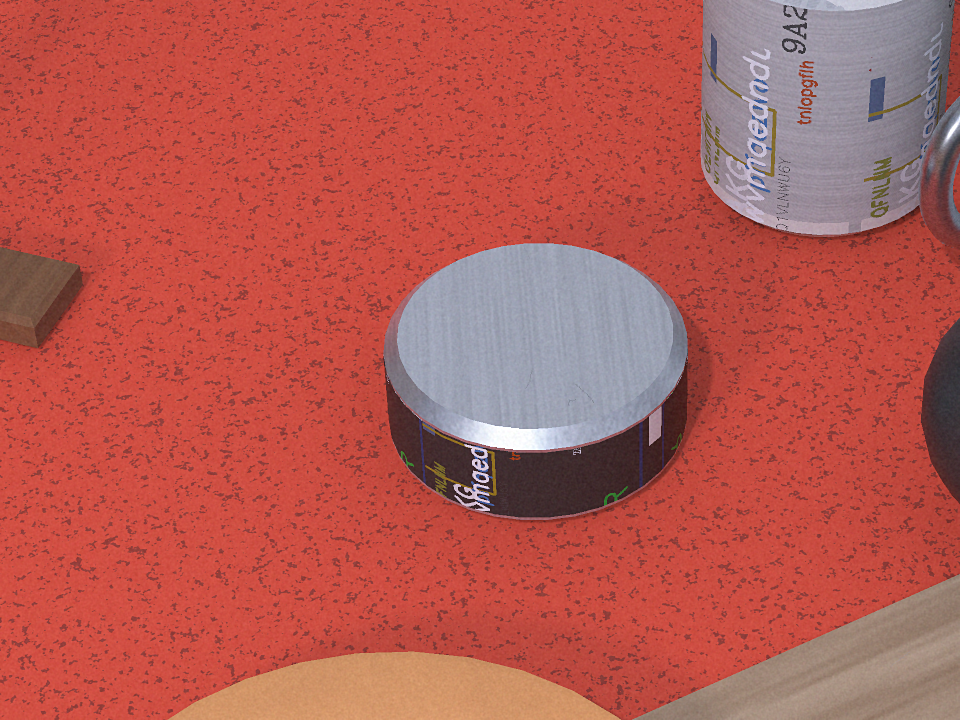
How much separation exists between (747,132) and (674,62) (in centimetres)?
9.6

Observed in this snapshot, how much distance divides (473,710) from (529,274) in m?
0.15

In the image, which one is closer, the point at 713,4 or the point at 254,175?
the point at 713,4

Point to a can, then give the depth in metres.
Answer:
(536, 381), 0.788 metres

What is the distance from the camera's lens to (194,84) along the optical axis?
0.95 m

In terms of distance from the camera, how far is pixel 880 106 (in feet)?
2.77

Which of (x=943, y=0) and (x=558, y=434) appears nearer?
(x=558, y=434)

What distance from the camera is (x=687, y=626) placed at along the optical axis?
767 millimetres

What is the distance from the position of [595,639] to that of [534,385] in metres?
0.07

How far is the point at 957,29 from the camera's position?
0.96 meters

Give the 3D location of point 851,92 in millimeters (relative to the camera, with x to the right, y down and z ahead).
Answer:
(108, -78, 837)

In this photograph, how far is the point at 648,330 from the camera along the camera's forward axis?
802 millimetres

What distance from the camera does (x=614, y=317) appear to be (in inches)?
31.74

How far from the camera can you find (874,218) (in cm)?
87.2

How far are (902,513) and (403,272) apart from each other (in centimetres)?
17.6

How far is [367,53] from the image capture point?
960 millimetres

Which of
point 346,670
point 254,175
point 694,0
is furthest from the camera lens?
point 694,0

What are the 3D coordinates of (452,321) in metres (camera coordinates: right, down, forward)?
(-0.008, -0.011, 0.807)
